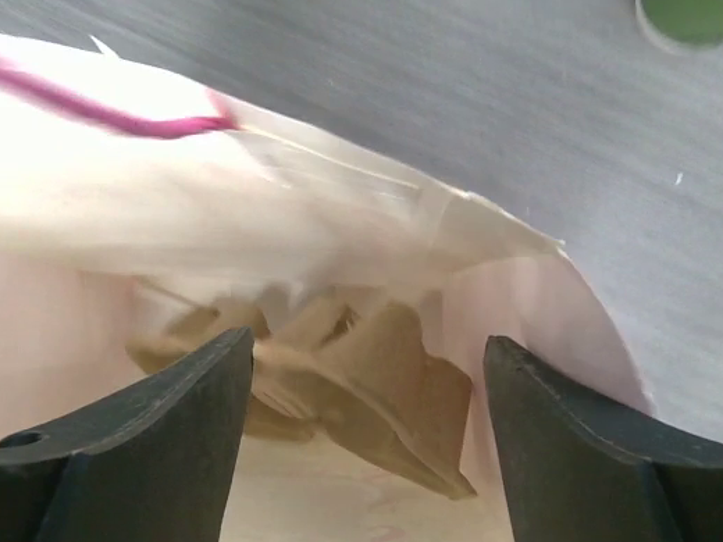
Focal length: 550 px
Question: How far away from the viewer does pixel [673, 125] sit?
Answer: 0.320 meters

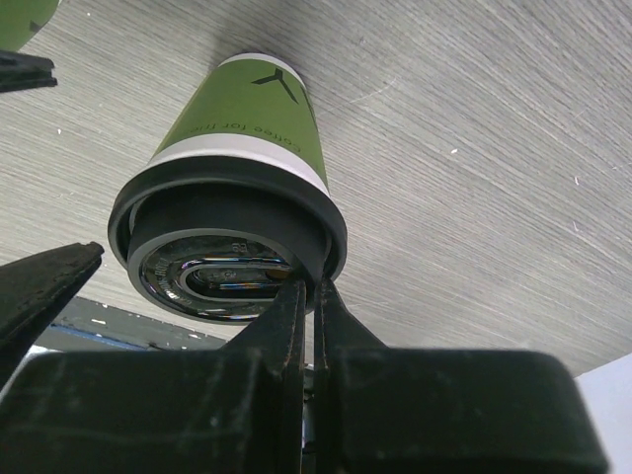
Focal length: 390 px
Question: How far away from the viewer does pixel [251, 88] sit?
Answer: 0.162 meters

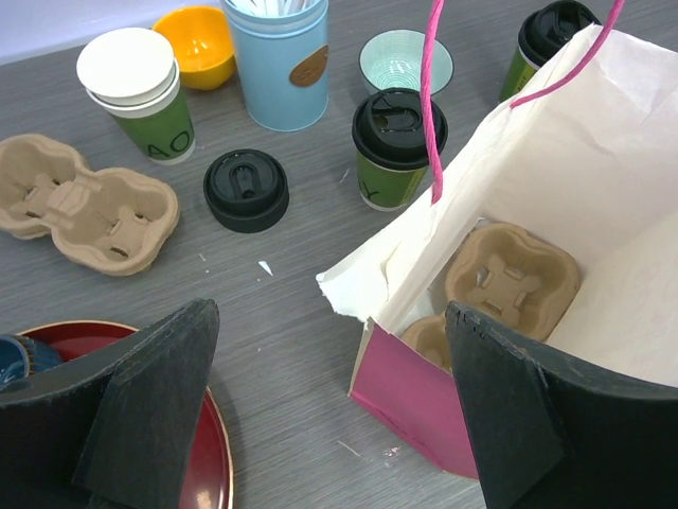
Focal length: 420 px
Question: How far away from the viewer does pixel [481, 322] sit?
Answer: 0.116 meters

